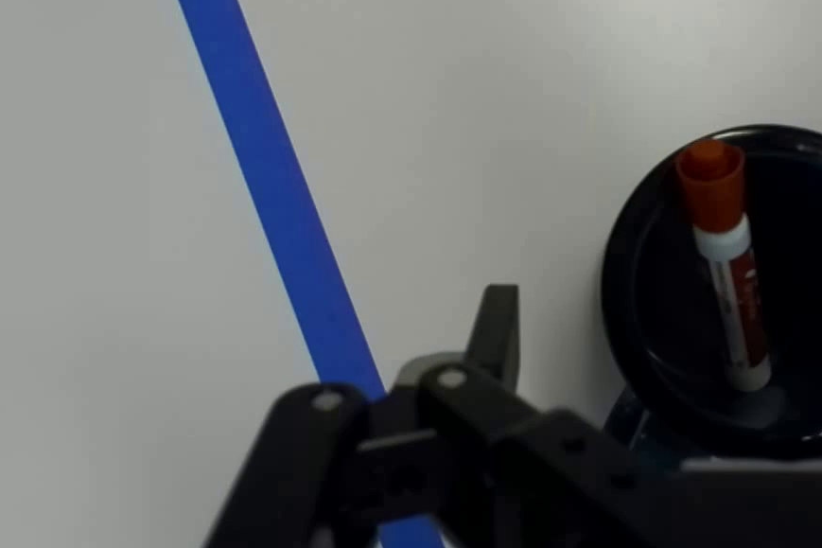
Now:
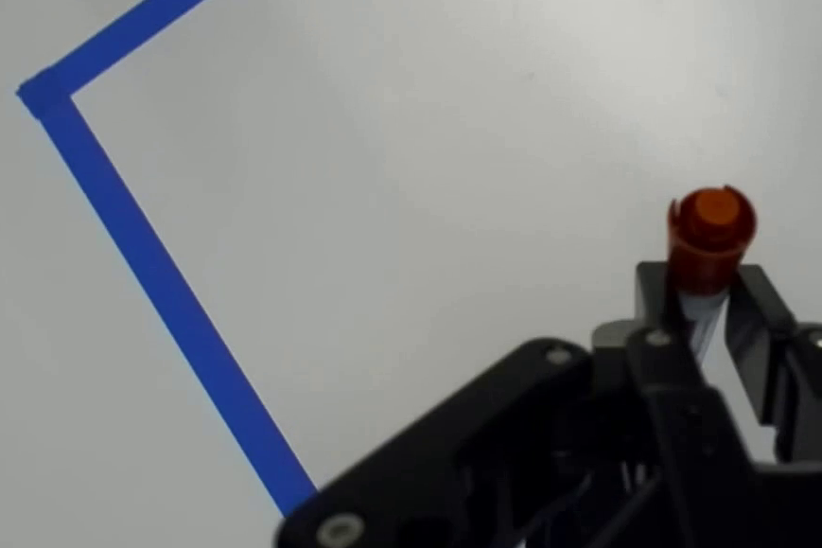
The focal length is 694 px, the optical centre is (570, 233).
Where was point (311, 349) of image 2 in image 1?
[342, 18]
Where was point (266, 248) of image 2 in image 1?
out of view
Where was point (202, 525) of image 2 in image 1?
[145, 200]
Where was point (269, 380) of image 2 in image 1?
[276, 41]
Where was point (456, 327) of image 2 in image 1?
[535, 38]
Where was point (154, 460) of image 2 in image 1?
[98, 104]
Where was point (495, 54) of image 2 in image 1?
out of view
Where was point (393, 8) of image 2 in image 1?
out of view
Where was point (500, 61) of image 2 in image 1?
out of view
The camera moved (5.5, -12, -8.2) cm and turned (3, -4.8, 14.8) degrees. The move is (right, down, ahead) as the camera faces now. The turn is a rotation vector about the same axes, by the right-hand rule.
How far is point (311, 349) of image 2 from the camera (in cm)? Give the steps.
Match in image 1: (342, 18)
Lens distortion: small
Corrected for the turn = (342, 18) rotated by (-3, 4.8, -14.8) degrees = (366, 117)
Shift in y = 117 − 349 = -232 px
Pixels from centre = 117 − 233 = -116 px
Depth = (focal length × move down − pixels from centre × move ahead) ÷ shift = (694 × (-12) − (-116) × (-8.2)) ÷ (-232) = (-8328 − 951.2) ÷ (-232) = -9279.2 ÷ (-232) = 40.0 cm
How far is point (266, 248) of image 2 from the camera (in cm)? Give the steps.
Match in image 1: out of view, so can't triangulate
Depth by eye ≈ 40.9 cm
